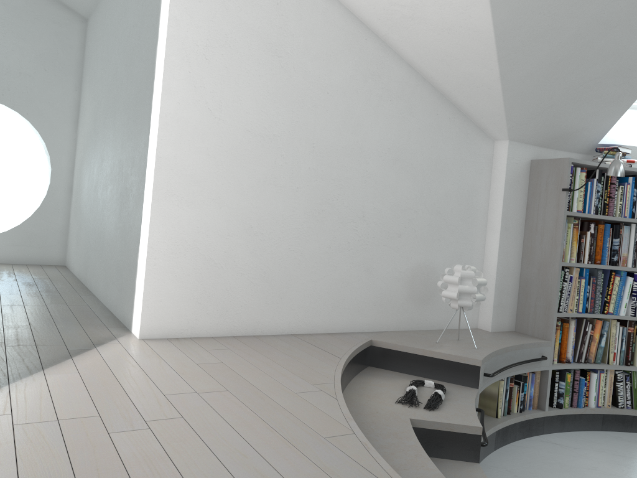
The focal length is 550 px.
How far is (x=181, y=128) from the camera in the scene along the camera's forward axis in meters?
3.06

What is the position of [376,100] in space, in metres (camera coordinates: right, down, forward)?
(0.39, -0.82, 3.73)

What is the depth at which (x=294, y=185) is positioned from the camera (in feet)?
11.3

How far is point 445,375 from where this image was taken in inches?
132

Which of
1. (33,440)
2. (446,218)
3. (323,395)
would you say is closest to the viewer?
(33,440)

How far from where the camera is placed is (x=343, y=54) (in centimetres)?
357

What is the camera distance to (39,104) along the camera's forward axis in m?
5.66

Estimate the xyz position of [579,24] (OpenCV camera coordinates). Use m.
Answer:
(1.54, -1.16, 3.24)

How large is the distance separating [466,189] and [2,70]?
4.64 m

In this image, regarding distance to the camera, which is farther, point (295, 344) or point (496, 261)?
point (496, 261)

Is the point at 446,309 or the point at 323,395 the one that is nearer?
the point at 323,395

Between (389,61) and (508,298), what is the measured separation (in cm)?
204

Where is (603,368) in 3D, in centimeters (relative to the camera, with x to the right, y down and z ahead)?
(220, 112, 426)

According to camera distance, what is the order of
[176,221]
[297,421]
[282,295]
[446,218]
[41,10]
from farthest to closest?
1. [41,10]
2. [446,218]
3. [282,295]
4. [176,221]
5. [297,421]

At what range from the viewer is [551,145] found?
4407 millimetres

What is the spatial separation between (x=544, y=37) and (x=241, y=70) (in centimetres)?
181

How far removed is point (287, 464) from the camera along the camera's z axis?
1649 millimetres

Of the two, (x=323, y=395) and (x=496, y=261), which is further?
(x=496, y=261)

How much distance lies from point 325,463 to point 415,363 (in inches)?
72.5

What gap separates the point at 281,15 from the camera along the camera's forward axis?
3331mm

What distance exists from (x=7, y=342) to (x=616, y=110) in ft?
13.9

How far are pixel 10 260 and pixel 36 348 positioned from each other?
136 inches

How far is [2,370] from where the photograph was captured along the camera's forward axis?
2267mm
